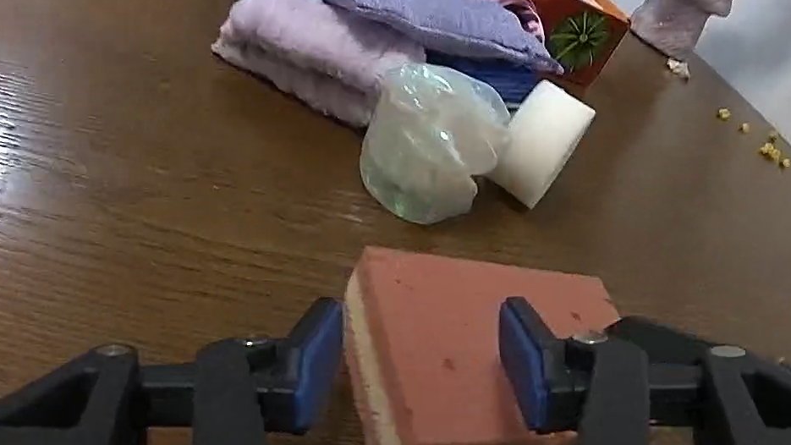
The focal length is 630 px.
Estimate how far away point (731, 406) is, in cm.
7.7
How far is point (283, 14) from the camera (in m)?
0.292
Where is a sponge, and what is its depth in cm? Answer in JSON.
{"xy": [470, 354], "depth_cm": 16.5}
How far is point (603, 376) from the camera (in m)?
0.090
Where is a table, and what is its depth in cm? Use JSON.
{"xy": [5, 143], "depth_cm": 19.2}
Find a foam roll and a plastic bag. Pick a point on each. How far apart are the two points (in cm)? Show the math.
Foam roll: at (546, 139), depth ≈ 29.0 cm
Plastic bag: at (428, 143), depth ≈ 25.1 cm
Gap across the image ≈ 5.5 cm
Depth gap = 29.0 - 25.1 = 3.9 cm
Distance = sqrt(gap across the image^2 + depth gap^2) = sqrt(5.5^2 + 3.9^2) = 6.7 cm
